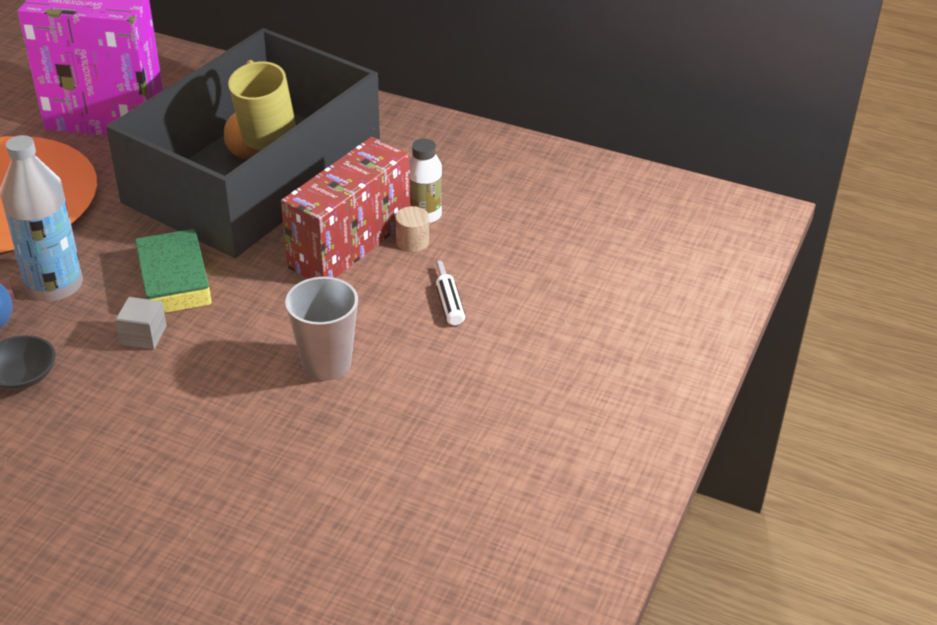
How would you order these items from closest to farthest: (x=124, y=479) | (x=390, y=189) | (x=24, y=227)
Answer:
1. (x=124, y=479)
2. (x=24, y=227)
3. (x=390, y=189)

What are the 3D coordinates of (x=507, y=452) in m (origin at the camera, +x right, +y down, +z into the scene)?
(0.042, 0.151, 1.478)

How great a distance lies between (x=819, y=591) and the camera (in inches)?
90.49

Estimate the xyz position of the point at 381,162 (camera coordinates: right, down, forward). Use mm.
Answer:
(-107, -186, 1697)

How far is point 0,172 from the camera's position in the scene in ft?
6.043

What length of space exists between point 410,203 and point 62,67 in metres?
0.516

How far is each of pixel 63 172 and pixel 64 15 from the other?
20.6cm

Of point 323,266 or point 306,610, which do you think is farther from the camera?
point 323,266

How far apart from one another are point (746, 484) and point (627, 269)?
817 mm

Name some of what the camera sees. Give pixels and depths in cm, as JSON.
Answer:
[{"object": "cylinder", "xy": [412, 229], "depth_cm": 170.9}, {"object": "box", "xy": [90, 60], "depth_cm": 183.7}]

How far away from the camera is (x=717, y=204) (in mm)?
1817

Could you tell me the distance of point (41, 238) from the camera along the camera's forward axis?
1.591 metres

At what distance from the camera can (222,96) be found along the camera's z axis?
1.881 meters

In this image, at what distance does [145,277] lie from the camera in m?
1.639

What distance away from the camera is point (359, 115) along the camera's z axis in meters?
1.829

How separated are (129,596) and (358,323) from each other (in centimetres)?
44.5

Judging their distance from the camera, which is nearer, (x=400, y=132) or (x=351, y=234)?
(x=351, y=234)

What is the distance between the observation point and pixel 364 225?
1.696 meters
